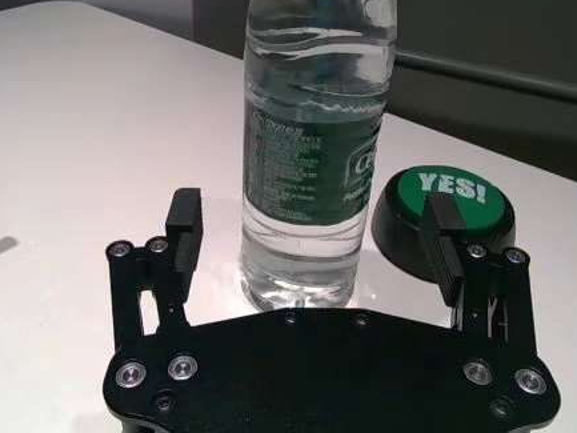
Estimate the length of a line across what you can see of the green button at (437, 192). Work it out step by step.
Real size ≈ 5.8 cm
Edge pixels: (398, 183), (504, 209)
Size in pixels = √((504 − 398)² + (209 − 183)²) = 109 px
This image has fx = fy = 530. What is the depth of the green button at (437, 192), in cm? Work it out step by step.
Distance = focal length × real size ÷ size in pixels = 530 × 5.8 ÷ 109 = 28.2 cm
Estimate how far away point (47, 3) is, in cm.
76.0
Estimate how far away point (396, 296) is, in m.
0.277
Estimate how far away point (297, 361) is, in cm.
10.5
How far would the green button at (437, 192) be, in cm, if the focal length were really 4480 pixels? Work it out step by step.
Distance = focal length × real size ÷ size in pixels = 4480 × 5.8 ÷ 109 = 238.4 cm
